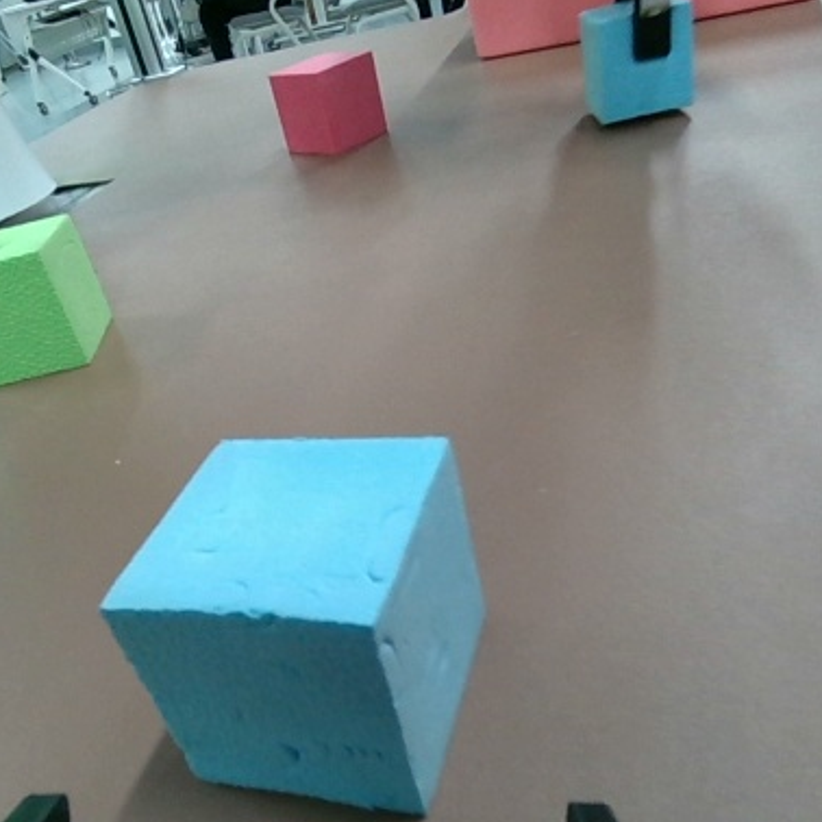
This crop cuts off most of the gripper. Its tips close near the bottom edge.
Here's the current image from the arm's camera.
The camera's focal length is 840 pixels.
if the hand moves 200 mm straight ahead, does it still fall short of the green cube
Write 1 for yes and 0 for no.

1

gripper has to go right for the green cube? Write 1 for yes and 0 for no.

0

